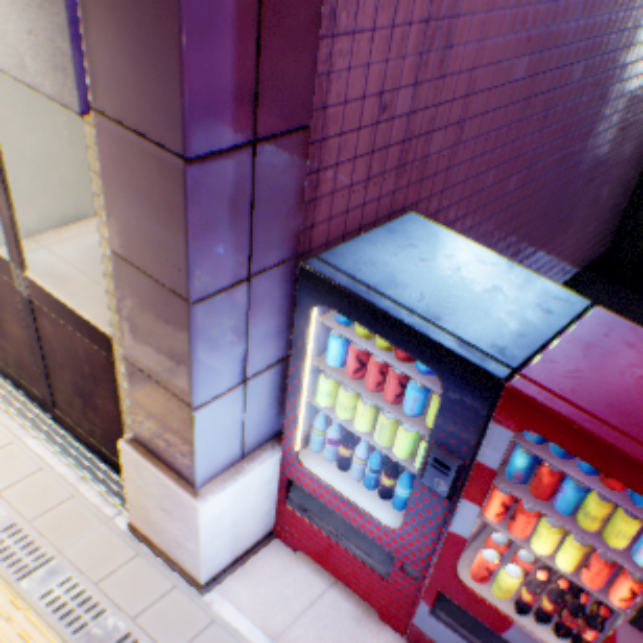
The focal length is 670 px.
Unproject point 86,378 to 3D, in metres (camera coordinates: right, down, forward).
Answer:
(-1.47, 0.40, 4.32)

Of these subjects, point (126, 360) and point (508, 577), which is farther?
point (126, 360)

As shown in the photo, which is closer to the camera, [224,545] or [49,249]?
[224,545]

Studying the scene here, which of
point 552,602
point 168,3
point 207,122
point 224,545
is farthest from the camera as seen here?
point 224,545

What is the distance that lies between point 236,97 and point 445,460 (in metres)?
1.68

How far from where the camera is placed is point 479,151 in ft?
14.8

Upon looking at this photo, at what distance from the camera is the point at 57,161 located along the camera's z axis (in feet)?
22.8

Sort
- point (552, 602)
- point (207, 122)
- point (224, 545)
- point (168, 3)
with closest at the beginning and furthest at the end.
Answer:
1. point (168, 3)
2. point (207, 122)
3. point (552, 602)
4. point (224, 545)

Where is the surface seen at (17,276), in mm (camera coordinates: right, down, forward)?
(-1849, -224, 4365)

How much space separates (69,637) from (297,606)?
132cm

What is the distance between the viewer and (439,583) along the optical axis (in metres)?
3.34

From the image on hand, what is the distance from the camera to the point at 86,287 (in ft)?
21.4

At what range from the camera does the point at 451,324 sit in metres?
2.92

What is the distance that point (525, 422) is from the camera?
2.62 m

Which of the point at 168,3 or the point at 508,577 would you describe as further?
the point at 508,577

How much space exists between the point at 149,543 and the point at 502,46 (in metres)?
3.64

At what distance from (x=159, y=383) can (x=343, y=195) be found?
4.32 ft

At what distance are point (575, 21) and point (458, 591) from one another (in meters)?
3.74

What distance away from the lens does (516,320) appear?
3012 millimetres

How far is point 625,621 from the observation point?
102 inches

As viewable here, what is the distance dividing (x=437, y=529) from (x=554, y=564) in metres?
0.59

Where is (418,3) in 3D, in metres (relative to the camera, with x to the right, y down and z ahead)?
(0.46, -1.40, 3.35)

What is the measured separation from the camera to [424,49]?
11.6ft
